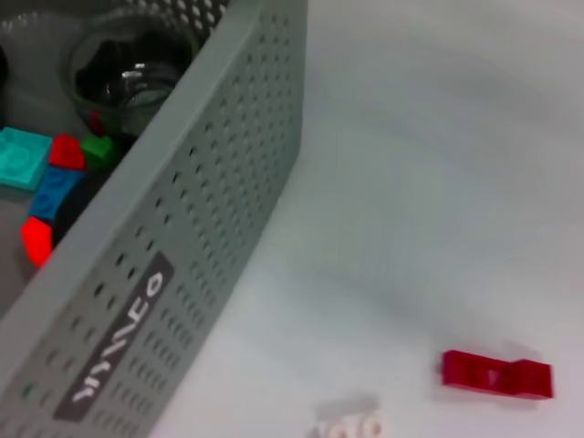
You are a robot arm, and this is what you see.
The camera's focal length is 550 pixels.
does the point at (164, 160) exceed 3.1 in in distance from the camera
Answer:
Yes
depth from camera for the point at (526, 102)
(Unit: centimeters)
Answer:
Close to 34 cm.
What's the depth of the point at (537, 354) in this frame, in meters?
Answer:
Close to 0.27 m.
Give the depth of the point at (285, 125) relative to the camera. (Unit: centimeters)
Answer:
Somewhere near 26 cm.
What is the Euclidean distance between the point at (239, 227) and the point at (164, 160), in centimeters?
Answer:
Somewhere around 11 cm.
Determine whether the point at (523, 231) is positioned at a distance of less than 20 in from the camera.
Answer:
Yes
